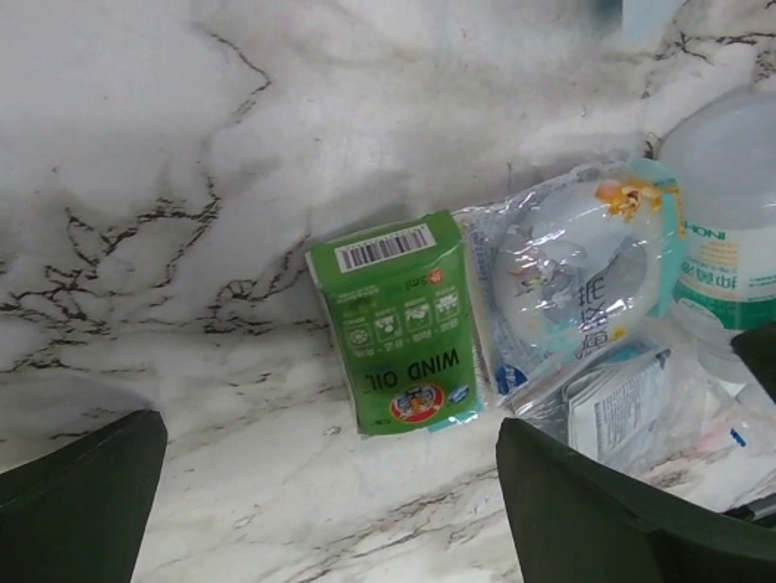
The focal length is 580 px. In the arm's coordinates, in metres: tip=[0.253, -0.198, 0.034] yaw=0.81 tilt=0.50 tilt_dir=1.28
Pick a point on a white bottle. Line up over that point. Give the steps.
White bottle: at (741, 160)
Spot straight below the gripper: (292, 383)
Error right in the picture ≈ 0.119 m
Error up in the picture ≈ 0.054 m
Picture right, in the arm's axes = (cos(yaw), sin(yaw)) = (cos(0.81), sin(0.81)) = (0.689, 0.724)
Picture up, in the arm's axes = (-sin(yaw), cos(yaw)) = (-0.724, 0.689)
Move = error right × picture right + error up × picture up = 0.119 × (0.689, 0.724) + 0.054 × (-0.724, 0.689) = (0.043, 0.123) m
New position = tip + move = (0.253, -0.198) + (0.043, 0.123) = (0.296, -0.075) m
Length of the move = √(0.043² + 0.123²) = 0.130 m
Lined up to begin with (within 0.02 m)? 0.130 ≥ 0.02, so no
